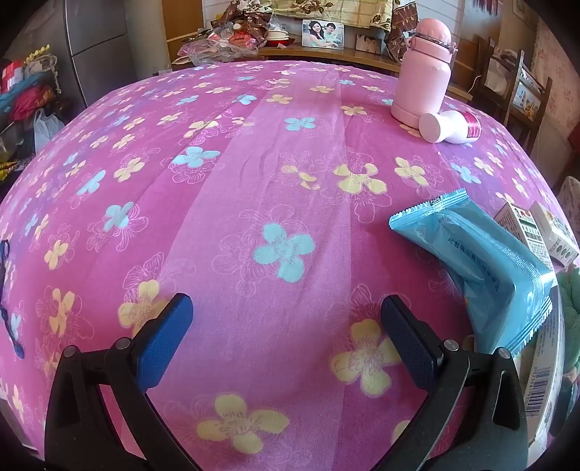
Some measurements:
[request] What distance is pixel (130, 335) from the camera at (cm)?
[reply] 9.7 centimeters, roughly.
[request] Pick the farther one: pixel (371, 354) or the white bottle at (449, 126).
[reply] Probably the white bottle at (449, 126).
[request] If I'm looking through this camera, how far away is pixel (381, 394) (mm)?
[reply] About 83 millimeters.
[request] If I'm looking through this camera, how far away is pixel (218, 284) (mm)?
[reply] Pixel (218, 284) sits about 119 millimeters away.
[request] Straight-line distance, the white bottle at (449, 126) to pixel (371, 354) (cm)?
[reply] roughly 27.1 centimeters
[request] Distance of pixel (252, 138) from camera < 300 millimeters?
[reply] yes
